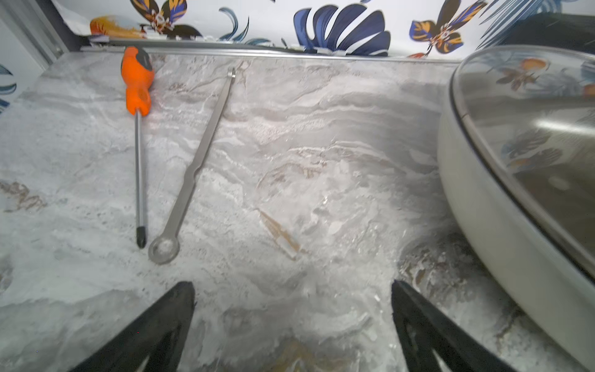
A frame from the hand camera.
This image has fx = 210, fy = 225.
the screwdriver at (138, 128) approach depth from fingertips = 148 mm
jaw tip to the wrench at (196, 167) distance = 150 mm
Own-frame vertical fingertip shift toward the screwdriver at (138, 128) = Up
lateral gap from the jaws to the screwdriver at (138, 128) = 158 mm to the left
